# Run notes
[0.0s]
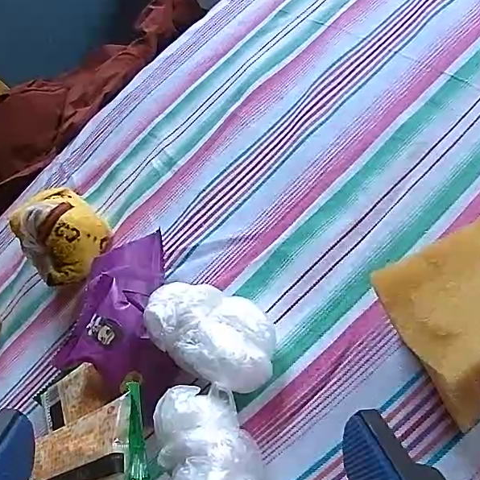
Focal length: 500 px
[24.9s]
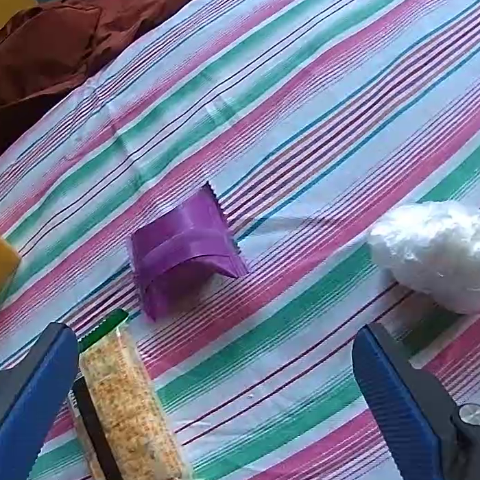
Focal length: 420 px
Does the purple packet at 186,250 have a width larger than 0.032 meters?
yes
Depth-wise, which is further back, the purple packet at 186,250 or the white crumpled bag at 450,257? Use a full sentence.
Between the purple packet at 186,250 and the white crumpled bag at 450,257, the greater distance from the camera belongs to the purple packet.
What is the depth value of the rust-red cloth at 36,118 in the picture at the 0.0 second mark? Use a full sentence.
The distance from the camera to the rust-red cloth at 36,118 in the picture at the 0.0 second mark is 0.553 meters.
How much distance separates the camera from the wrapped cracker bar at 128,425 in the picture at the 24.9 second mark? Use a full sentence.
Along the camera's viewing axis, the wrapped cracker bar at 128,425 in the picture at the 24.9 second mark is 0.179 meters out.
